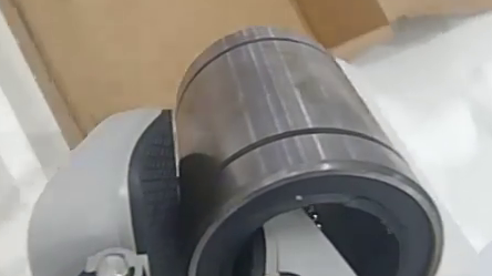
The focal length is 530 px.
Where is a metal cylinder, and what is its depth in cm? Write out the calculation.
Pixel: (273, 125)
Endpoints: (181, 191), (410, 170)
Span in pixels = √((410 − 181)² + (191 − 170)²) = 230 px
True span ≈ 5.1 cm
Distance from the camera = focal length × true span ÷ span in pixels = 530 × 5.1 ÷ 230 = 11.8 cm
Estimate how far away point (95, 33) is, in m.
0.338
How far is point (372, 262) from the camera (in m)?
0.130
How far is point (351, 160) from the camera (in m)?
0.108
